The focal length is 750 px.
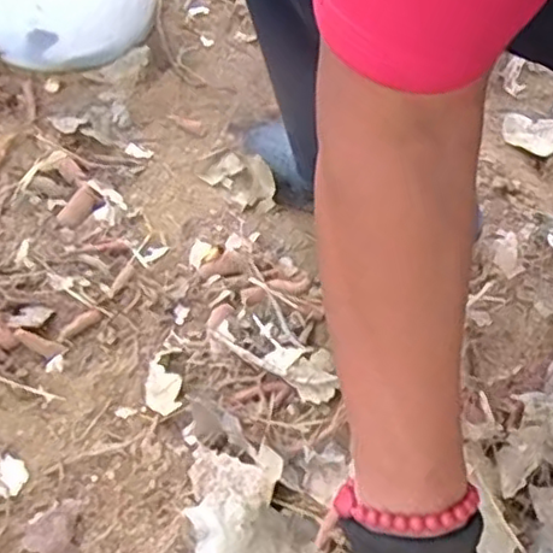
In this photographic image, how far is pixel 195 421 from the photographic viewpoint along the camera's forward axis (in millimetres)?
549

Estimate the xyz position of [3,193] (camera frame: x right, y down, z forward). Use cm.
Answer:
(-24.0, -7.4, 66.6)

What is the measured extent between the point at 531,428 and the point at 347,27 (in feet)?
1.11

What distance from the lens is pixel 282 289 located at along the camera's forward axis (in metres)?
0.61

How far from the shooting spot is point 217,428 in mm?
551

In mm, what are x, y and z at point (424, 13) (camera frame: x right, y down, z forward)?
(51, -90, 249)

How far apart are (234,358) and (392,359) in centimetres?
25.6

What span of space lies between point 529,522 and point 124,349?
31.7 centimetres

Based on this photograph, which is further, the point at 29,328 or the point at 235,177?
the point at 235,177

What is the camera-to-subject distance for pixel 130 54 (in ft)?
2.67

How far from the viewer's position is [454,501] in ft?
1.21

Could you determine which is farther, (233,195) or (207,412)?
(233,195)

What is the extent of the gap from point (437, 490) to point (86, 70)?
2.031ft

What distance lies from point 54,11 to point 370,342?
1.897 ft

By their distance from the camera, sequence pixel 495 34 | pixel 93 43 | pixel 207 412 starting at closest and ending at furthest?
pixel 495 34 → pixel 207 412 → pixel 93 43

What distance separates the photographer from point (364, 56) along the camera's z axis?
10.82 inches

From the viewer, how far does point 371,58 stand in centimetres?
27.3

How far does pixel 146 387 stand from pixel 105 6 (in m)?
0.41

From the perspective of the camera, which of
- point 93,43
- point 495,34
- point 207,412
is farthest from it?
point 93,43

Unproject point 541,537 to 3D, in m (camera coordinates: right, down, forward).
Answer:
(0.173, 0.169, 0.494)

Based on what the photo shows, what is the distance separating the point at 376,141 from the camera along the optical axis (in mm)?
297

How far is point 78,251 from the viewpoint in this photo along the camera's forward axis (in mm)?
640
